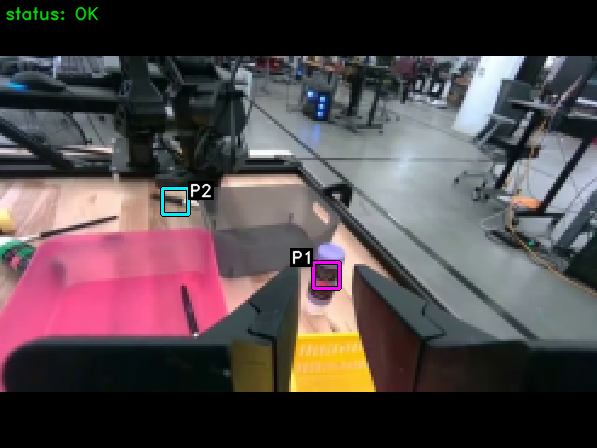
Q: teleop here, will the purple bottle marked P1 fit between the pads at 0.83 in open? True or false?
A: False
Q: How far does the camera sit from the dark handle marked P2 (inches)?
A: 23.1
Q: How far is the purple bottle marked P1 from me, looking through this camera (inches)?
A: 14.1
